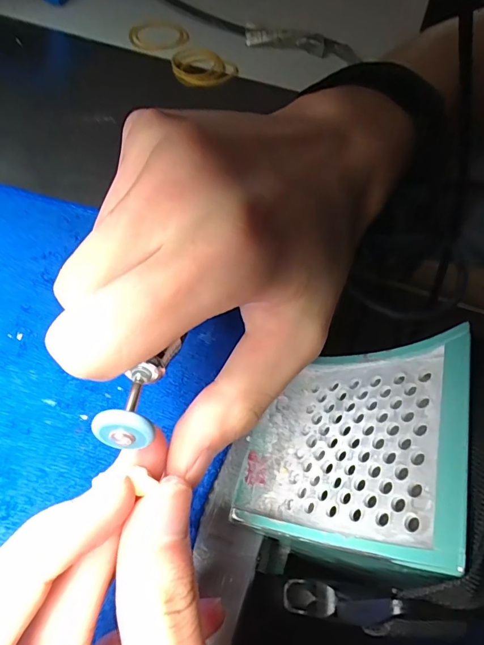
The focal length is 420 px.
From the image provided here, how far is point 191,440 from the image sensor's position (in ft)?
0.386

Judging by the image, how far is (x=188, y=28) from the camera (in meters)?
0.348

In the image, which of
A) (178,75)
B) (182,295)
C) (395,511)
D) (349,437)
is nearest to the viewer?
(182,295)

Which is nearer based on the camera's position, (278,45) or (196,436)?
(196,436)

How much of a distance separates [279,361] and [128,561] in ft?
0.224

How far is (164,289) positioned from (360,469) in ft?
0.323

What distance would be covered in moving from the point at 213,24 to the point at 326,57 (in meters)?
0.099

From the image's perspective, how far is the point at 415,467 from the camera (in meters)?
0.135

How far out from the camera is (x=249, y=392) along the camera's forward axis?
124 millimetres

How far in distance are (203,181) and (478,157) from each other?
0.295 m

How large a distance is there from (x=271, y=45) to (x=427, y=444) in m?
0.331

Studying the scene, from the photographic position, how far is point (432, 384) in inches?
5.79

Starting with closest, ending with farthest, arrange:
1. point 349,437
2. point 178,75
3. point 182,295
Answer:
1. point 182,295
2. point 349,437
3. point 178,75

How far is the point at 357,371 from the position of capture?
0.174 m

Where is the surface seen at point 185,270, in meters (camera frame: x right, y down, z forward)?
(-0.014, -0.013, 0.102)

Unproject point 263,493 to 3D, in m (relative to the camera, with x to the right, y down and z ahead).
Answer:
(0.009, 0.069, 0.167)

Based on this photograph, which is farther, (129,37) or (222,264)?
(129,37)

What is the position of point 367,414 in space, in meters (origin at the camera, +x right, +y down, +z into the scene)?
(0.048, 0.035, 0.159)

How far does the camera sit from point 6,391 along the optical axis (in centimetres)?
18.5

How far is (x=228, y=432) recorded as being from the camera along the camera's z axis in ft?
0.395

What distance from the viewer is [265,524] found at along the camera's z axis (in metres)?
0.154

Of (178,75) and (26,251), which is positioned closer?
(26,251)

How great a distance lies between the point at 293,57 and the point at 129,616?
385 mm
